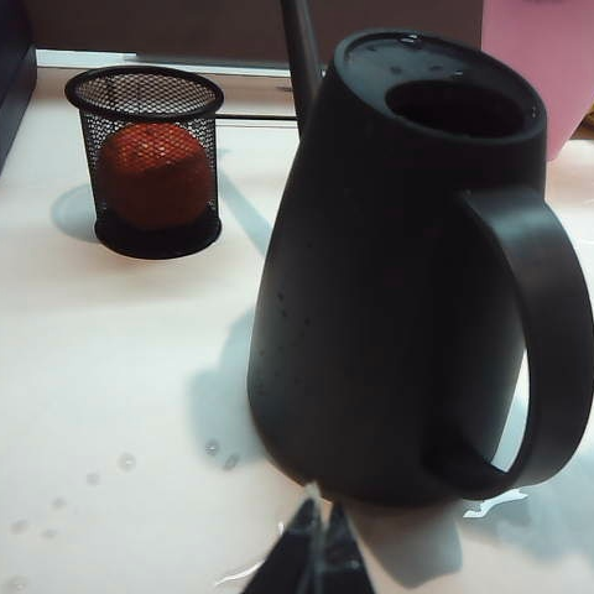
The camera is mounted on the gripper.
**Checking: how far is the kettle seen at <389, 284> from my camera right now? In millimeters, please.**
~195 mm.

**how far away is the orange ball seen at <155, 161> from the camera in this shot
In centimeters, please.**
~33.8 cm.

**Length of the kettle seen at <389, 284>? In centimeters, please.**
~19.5 cm.

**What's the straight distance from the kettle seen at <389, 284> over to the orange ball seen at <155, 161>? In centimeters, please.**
~21.2 cm.

